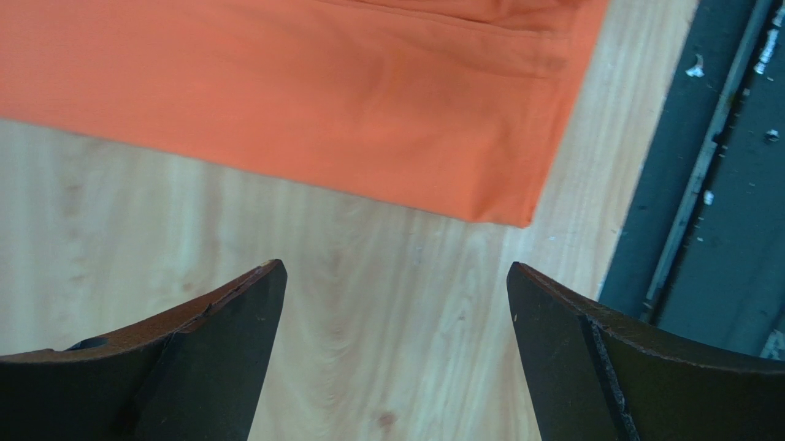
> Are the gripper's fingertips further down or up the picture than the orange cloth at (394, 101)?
down
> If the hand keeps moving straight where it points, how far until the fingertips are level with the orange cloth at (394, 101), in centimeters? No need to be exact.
13
